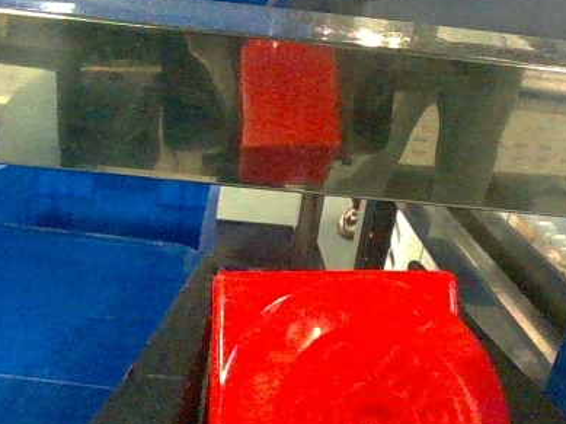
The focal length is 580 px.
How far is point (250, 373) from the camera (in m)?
0.064
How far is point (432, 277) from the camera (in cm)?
7.3
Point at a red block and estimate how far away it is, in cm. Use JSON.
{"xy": [354, 378], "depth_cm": 6.3}
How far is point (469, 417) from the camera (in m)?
0.061
